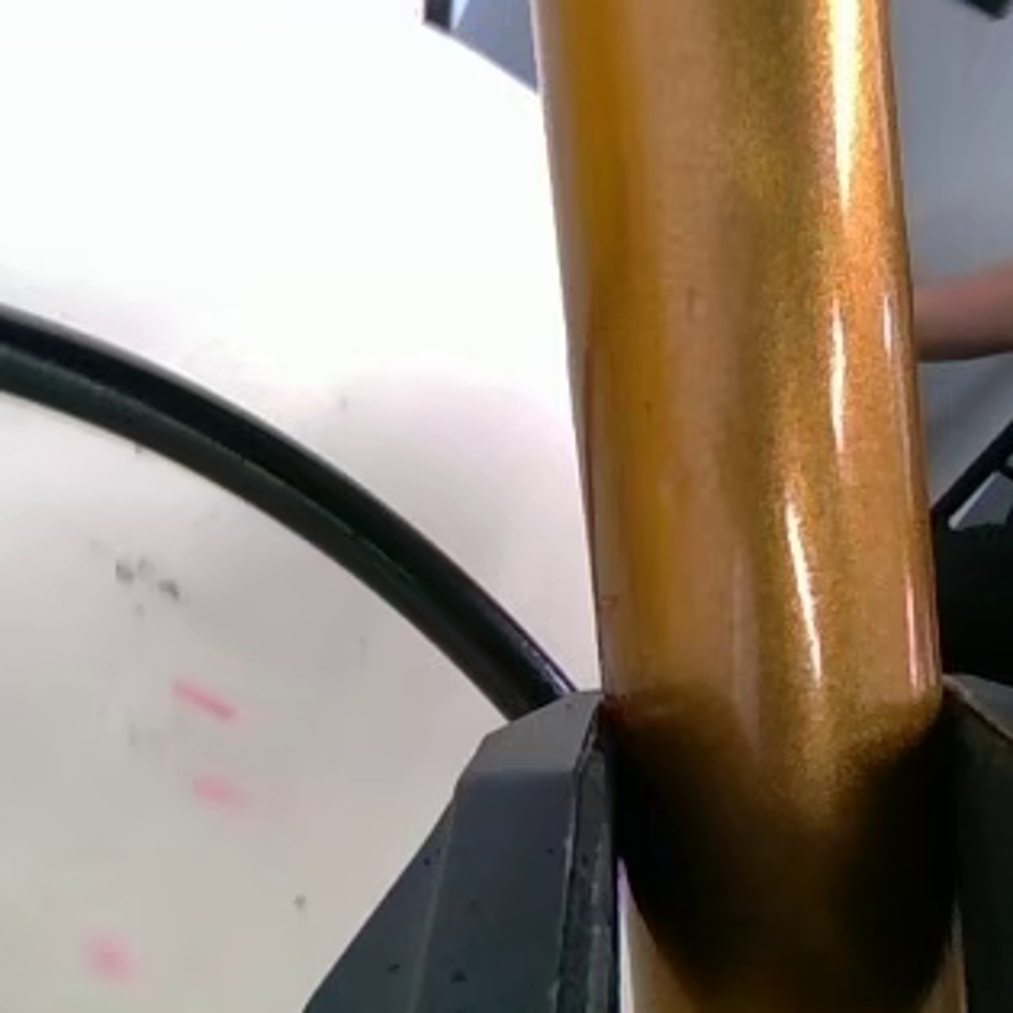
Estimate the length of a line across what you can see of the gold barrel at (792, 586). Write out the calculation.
True size ~ 2.4 cm
Edges: (600, 604), (930, 574)
Size in pixels = sqrt((930 - 600)**2 + (604 - 574)**2) = 331 px
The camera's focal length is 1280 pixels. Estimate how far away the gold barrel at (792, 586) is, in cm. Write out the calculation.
Depth = focal length * true size / size in pixels = 1280 * 2.4 / 331 = 9.3 cm
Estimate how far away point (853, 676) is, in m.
0.088
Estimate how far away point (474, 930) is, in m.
0.067
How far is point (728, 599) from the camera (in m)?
0.088
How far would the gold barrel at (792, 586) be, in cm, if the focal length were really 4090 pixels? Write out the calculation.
Depth = focal length * true size / size in pixels = 4090 * 2.4 / 331 = 29.7 cm
